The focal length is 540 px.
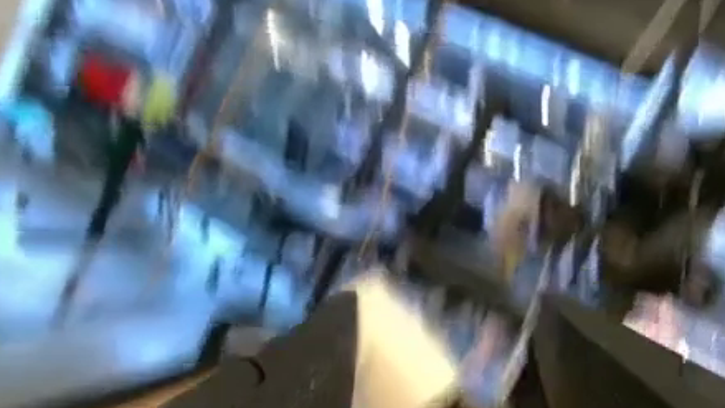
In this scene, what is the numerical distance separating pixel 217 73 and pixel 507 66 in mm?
1961

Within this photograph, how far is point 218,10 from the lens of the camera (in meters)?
3.743

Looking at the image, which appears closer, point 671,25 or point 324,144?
point 671,25

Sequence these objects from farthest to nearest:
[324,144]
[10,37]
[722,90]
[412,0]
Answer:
[10,37]
[324,144]
[412,0]
[722,90]

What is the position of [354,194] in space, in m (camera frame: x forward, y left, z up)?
(3.436, 0.046, 0.062)

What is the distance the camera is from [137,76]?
2.233 m

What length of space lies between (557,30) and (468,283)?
7.237 feet

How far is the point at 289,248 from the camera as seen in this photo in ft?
11.516

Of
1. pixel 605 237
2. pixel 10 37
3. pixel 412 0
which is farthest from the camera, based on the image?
pixel 10 37

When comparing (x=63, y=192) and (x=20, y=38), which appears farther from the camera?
(x=20, y=38)

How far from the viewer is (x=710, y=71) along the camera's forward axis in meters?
2.511

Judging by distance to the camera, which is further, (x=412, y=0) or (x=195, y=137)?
(x=412, y=0)

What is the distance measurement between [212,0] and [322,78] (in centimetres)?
99.6

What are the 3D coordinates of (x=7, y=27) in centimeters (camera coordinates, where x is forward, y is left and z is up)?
(392.3, 248.0, 123.7)

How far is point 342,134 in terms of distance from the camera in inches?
136.16

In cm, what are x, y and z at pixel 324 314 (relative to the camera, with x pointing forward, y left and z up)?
(8.8, 0.6, -1.8)

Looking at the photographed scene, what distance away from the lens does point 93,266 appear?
2673 mm

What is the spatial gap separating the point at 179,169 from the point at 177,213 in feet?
1.241

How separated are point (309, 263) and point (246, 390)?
346.2 centimetres

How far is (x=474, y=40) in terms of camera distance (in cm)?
310.4

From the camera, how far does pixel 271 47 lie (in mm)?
3618

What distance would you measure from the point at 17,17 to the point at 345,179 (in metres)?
2.639

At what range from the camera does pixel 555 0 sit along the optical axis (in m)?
2.843
